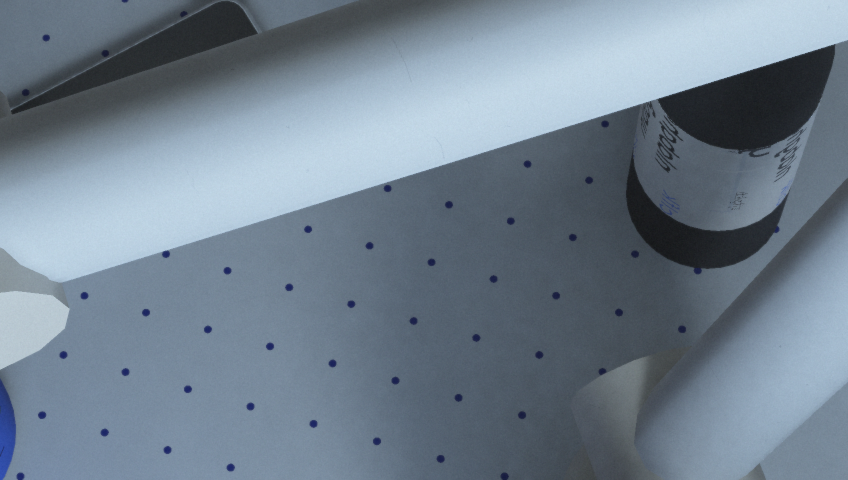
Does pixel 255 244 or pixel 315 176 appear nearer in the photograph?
pixel 315 176

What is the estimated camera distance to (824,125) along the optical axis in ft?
3.283

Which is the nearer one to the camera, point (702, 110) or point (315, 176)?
point (315, 176)

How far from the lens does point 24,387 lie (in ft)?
3.163

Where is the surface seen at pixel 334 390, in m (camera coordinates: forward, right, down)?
(0.963, -0.033, 0.056)

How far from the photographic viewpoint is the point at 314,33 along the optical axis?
22.49 inches

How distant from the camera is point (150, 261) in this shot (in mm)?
982

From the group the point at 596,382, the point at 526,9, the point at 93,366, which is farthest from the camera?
the point at 93,366

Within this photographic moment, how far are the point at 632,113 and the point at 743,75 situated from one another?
0.557 ft

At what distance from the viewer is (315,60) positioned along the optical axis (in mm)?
566

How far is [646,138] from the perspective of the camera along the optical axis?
91.4 cm

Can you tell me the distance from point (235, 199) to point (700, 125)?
317mm

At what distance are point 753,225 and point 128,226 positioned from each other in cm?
40.8

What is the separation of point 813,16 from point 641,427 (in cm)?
31.0

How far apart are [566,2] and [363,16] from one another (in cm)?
4.7

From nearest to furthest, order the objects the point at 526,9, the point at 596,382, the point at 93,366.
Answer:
the point at 526,9 < the point at 596,382 < the point at 93,366

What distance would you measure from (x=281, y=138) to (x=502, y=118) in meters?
0.049

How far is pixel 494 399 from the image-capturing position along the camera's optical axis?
3.155 feet

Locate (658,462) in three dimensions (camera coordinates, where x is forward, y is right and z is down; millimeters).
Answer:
(826, 75, 71)

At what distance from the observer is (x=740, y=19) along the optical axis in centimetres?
54.3

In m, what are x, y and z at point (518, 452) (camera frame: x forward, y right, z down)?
(0.954, 0.035, 0.078)

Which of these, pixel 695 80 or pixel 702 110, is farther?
pixel 702 110

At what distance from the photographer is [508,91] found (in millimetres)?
556
